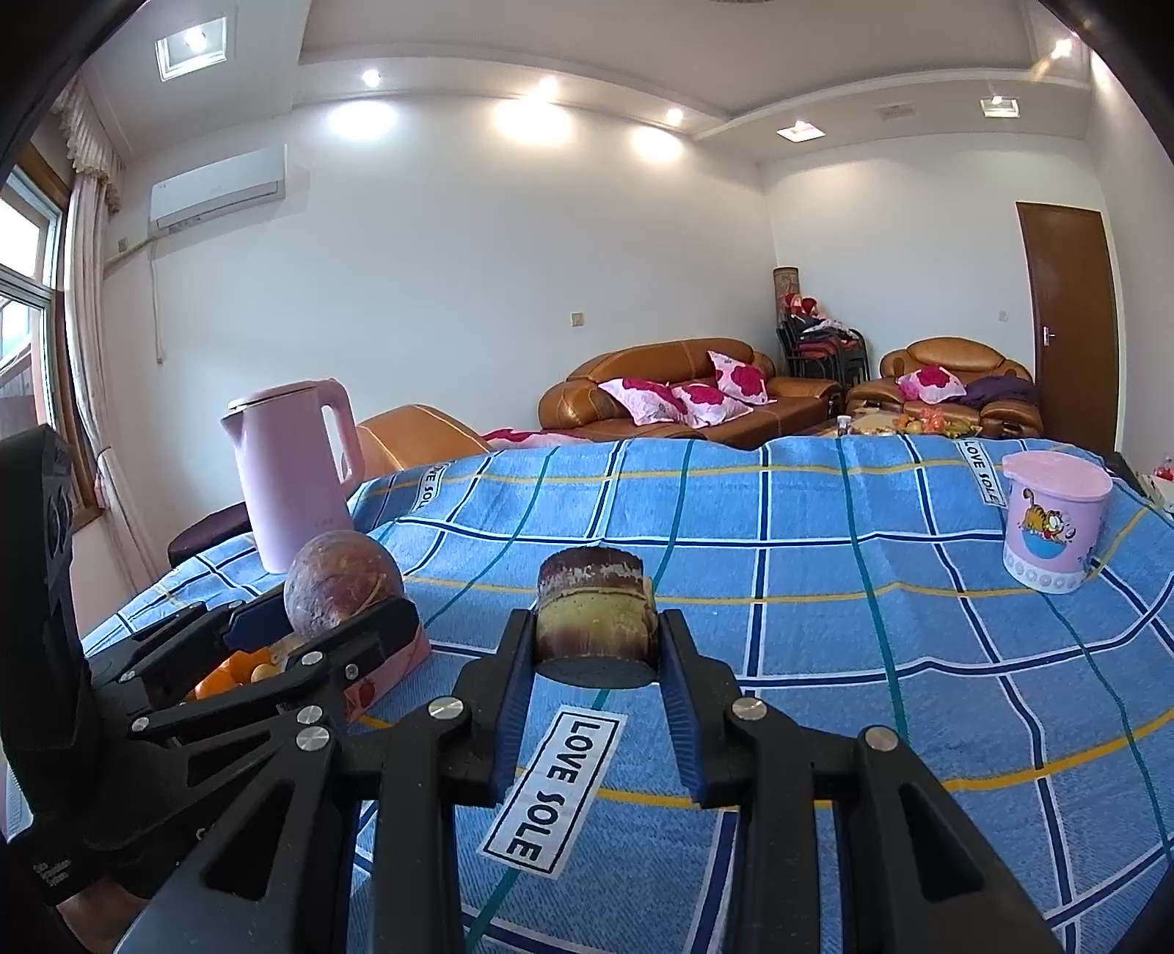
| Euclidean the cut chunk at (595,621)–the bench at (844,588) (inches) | 9.5 |
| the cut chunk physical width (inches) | 1.2 |
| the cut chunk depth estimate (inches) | 4.1 |
